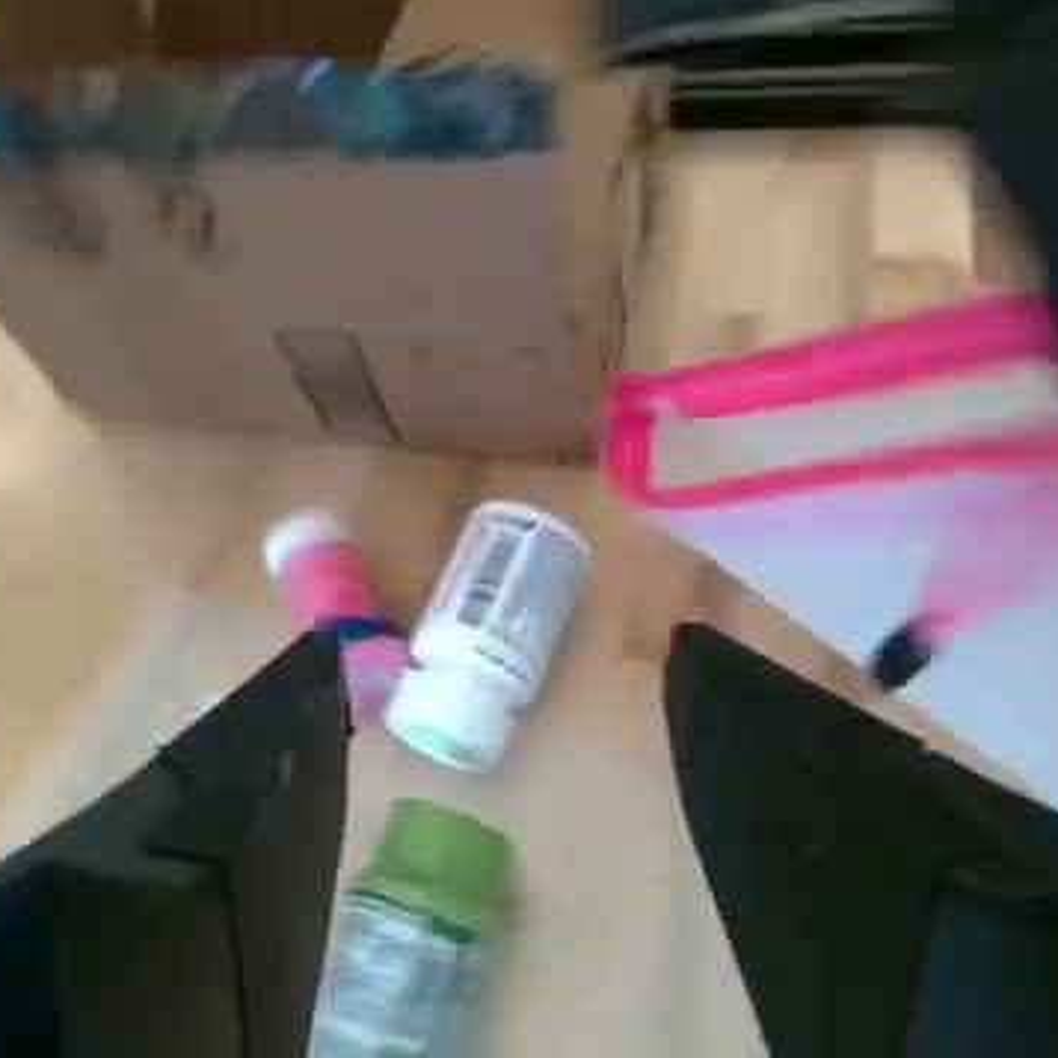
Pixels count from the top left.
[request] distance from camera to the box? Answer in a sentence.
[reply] The distance between the lens and the box is 34.5cm.
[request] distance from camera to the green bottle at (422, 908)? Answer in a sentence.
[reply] The distance between the lens and the green bottle at (422, 908) is 30.1cm.
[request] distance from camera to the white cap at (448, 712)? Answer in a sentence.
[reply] The distance between the lens and the white cap at (448, 712) is 34.0cm.
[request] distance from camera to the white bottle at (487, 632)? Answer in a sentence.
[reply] The distance between the lens and the white bottle at (487, 632) is 34.5cm.
